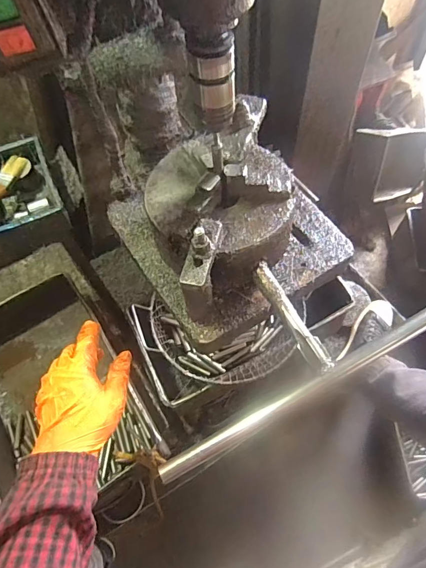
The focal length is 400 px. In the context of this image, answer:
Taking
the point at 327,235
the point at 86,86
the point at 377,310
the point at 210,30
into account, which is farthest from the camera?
the point at 377,310

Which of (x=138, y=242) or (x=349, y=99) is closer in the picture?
(x=138, y=242)

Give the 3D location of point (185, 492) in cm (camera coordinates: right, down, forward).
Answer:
(-8.6, 67.0, 121.9)

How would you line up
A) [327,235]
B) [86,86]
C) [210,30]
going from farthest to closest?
[327,235], [86,86], [210,30]

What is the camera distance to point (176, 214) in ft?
1.69

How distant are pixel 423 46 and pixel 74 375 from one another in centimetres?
229.7

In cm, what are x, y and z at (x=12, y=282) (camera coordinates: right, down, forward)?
(-49.9, 0.3, 103.6)

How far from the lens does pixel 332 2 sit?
939mm

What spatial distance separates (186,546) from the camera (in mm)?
1175

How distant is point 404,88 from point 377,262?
77.2 centimetres

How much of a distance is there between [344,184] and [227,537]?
141.5 centimetres

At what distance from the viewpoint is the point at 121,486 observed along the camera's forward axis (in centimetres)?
68.5

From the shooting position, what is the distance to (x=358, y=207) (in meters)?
1.75

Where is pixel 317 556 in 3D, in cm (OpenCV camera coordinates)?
(32.4, 84.3, 112.9)

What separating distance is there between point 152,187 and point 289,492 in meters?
1.10

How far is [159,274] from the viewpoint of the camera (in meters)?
0.56

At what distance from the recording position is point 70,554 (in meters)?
0.36

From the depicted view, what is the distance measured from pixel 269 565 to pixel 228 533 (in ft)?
0.51

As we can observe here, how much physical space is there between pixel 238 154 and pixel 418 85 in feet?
6.55

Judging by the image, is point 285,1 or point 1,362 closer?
point 1,362

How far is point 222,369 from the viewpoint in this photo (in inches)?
31.85

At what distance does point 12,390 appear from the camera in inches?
34.71

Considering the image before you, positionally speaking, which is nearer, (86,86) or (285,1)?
(86,86)
